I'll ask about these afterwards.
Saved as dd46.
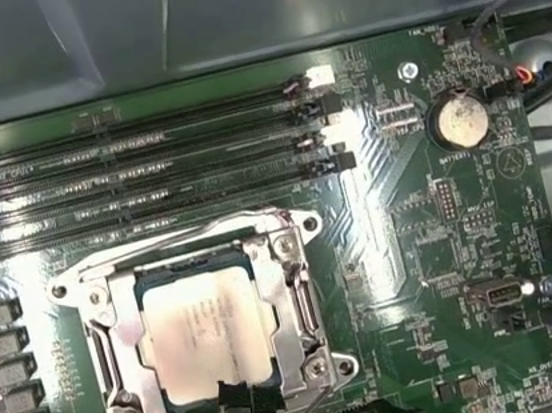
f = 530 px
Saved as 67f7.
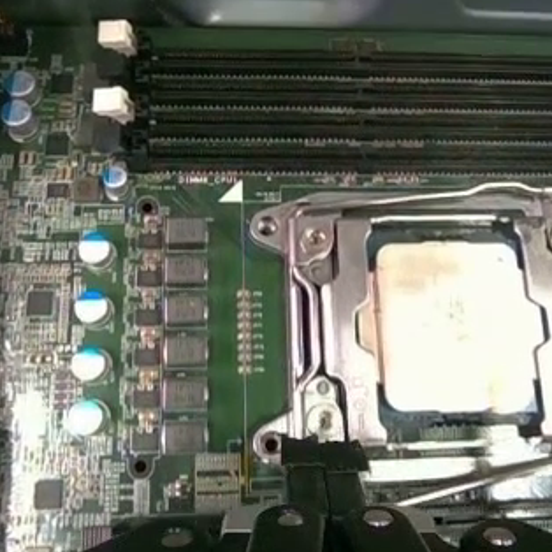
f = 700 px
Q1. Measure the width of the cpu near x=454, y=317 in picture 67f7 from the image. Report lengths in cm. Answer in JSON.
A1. {"estimate_cm": 5.0}

